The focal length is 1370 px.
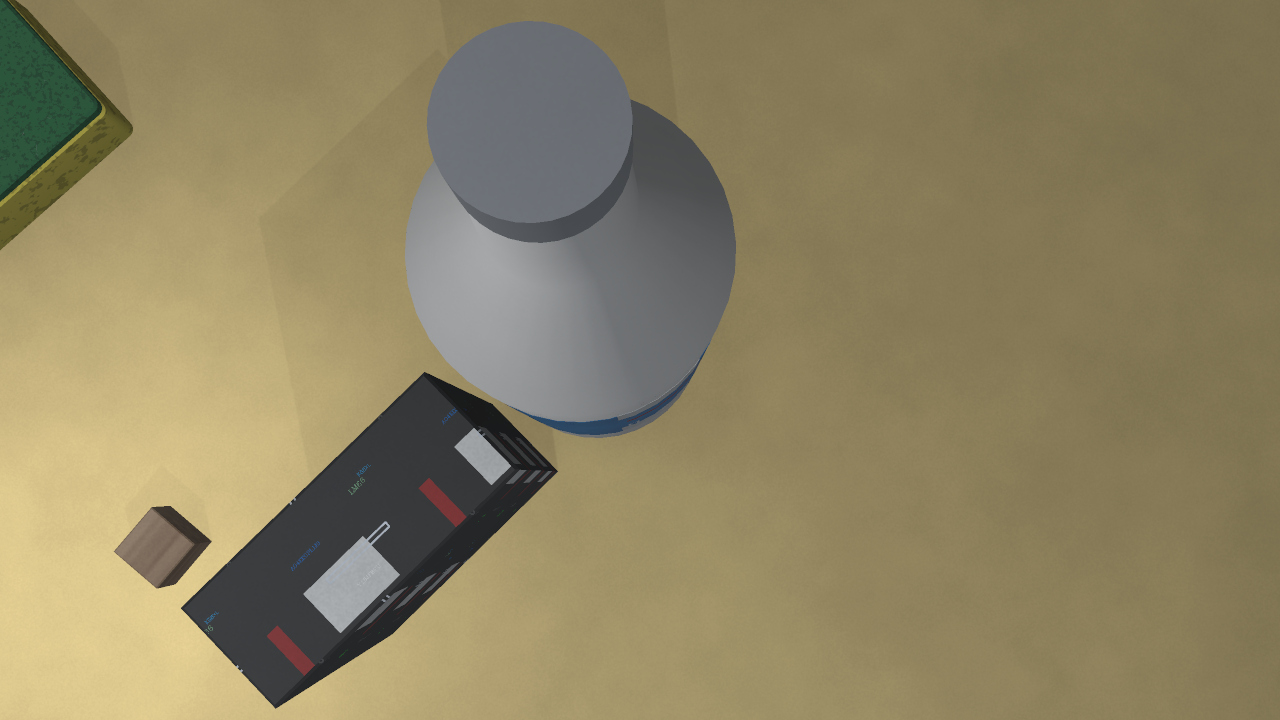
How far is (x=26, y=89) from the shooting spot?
0.47 meters

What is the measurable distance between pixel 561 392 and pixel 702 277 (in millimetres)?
40

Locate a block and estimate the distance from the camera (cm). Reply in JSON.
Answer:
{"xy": [162, 546], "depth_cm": 47.4}

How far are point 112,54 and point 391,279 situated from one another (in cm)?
13.4

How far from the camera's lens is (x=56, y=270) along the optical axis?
1.647 feet

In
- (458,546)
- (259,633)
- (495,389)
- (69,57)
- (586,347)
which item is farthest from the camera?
(69,57)

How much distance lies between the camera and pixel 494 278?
0.27 metres

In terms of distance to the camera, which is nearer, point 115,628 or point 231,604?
point 231,604

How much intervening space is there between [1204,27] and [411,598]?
0.35 meters

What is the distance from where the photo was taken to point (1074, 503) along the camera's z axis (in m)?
0.49

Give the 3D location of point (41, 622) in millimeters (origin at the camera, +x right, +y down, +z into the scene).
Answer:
(-214, 94, 491)

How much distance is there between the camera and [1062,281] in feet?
1.64

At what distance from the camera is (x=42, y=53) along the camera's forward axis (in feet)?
1.55

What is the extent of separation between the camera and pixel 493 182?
19.9cm

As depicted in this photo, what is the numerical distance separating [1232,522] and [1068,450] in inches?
2.51

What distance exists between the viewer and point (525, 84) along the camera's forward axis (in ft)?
0.66

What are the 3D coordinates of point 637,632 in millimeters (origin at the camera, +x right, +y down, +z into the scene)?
(-1, 97, 491)

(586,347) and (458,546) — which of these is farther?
(458,546)
